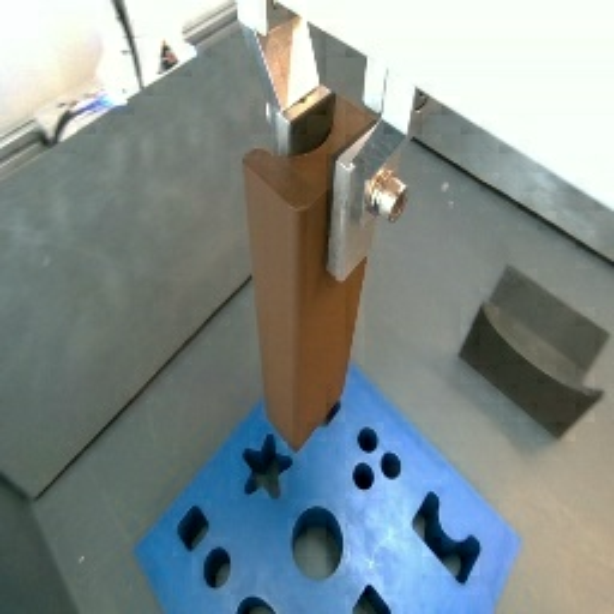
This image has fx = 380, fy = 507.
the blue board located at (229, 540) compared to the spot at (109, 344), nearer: The blue board located at (229, 540).
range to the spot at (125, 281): 39 cm.
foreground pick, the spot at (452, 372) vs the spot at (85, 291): The spot at (85, 291).
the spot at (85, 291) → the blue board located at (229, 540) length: 22 cm.
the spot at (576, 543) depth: 35 cm.
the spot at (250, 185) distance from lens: 13 cm.
